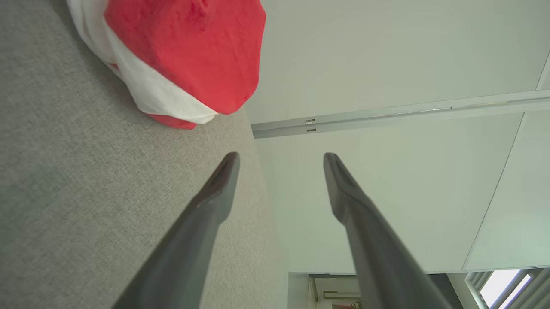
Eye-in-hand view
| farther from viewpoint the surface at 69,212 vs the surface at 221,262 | surface at 221,262 |
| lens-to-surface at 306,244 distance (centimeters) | 116 |
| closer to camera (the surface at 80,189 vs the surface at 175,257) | surface at 175,257 |
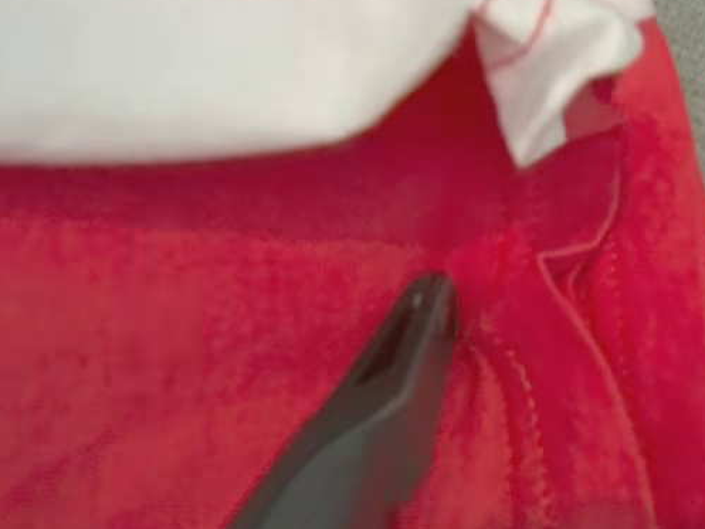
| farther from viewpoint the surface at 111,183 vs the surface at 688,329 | surface at 111,183 |
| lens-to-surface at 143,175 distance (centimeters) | 11 |
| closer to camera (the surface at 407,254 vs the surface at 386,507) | surface at 386,507 |
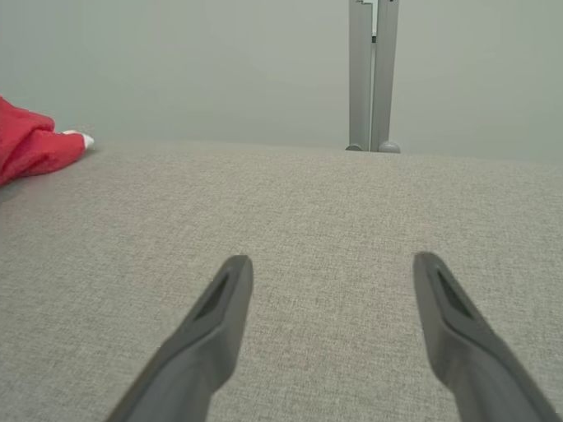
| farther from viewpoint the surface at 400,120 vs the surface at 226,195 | surface at 400,120 |
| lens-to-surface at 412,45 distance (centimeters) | 65 |
